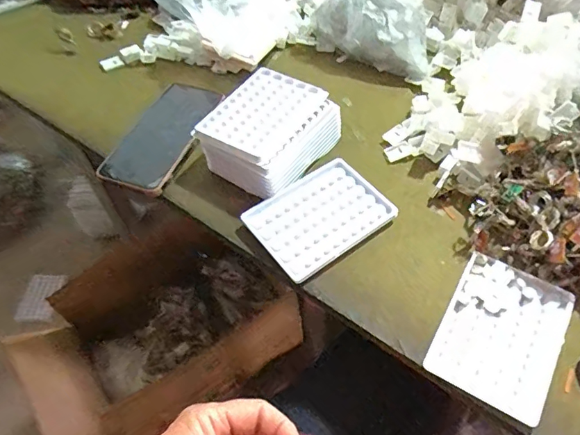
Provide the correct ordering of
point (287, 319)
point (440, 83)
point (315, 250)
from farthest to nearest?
point (287, 319) → point (440, 83) → point (315, 250)

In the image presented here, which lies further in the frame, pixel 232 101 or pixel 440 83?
pixel 440 83

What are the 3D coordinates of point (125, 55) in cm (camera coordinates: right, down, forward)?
(-21.3, -21.1, 63.2)

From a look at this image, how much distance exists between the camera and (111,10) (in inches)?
27.19

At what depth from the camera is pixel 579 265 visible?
41.1 cm

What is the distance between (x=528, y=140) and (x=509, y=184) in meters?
0.051

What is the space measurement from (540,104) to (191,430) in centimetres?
42.1

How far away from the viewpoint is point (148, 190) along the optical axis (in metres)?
0.502

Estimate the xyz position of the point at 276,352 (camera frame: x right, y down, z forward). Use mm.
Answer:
(-30, 306, 1077)

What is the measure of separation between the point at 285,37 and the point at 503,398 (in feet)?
1.661

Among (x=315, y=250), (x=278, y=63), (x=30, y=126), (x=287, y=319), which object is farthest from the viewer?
(x=30, y=126)

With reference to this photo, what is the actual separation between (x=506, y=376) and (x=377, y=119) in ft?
1.047

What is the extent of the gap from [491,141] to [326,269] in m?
0.212

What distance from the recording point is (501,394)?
37.0 cm

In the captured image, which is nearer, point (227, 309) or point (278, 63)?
point (278, 63)

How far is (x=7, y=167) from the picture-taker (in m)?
1.403

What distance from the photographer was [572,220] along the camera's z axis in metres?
0.408

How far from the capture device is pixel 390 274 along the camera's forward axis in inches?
17.29

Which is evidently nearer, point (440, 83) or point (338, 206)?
point (338, 206)

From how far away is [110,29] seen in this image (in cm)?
66.8

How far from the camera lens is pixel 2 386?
120.5 centimetres

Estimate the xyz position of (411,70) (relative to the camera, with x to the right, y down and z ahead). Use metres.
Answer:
(0.151, -0.182, 0.577)

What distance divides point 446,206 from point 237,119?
0.764 ft
